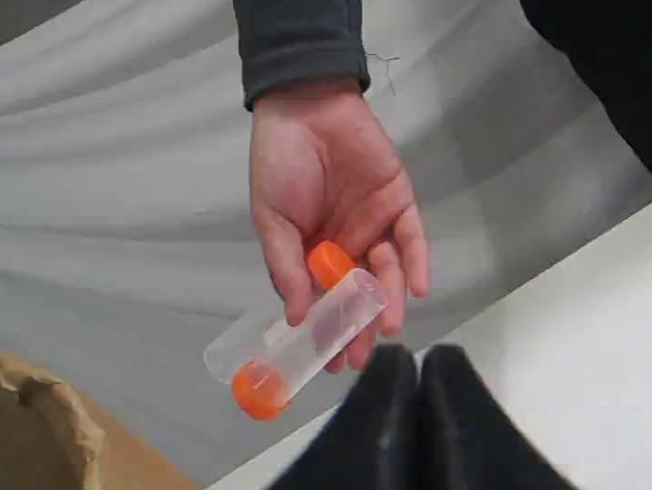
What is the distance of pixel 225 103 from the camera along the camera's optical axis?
1319 mm

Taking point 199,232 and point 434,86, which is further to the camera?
point 199,232

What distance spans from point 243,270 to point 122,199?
231mm

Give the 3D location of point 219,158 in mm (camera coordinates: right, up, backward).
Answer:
(-170, 139, -1361)

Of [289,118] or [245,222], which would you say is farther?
[245,222]

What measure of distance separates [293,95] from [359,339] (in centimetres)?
13.7

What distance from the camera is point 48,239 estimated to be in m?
1.499

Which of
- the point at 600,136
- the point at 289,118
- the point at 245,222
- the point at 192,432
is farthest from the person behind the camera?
the point at 192,432

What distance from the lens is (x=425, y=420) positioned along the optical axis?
96mm

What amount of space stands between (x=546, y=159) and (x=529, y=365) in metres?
0.702

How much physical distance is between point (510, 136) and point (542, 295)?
607 millimetres

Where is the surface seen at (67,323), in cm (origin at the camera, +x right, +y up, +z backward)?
(-46.6, -14.1, -158.9)

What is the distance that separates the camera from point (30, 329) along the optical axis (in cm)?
160.7

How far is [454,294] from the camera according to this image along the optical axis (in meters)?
1.387

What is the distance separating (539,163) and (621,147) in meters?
0.125

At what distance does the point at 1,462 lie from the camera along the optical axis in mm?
347

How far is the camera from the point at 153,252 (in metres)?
1.475

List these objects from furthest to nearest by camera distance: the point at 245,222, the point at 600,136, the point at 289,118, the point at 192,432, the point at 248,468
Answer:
1. the point at 192,432
2. the point at 245,222
3. the point at 600,136
4. the point at 248,468
5. the point at 289,118

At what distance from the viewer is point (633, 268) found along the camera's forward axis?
1.959ft

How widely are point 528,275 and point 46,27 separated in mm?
838

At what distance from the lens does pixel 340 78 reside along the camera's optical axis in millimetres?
456

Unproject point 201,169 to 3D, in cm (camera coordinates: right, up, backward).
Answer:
(-20.0, 12.2, -137.7)
